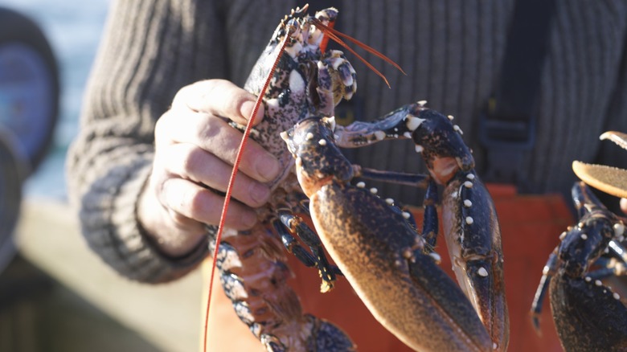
depth check: the lobster pincer claw located at [477, 251] vs the strap buckle, which is farther
Answer:
The strap buckle
For my lab report, what is the width of the strap buckle? I need it in centimetres.
Answer:
~6 cm
What is the Euclidean distance between the lobster pincer claw located at [477, 251] and the strap buckle located at [506, 148]? I need it in centimetres.
Answer:
~29 cm
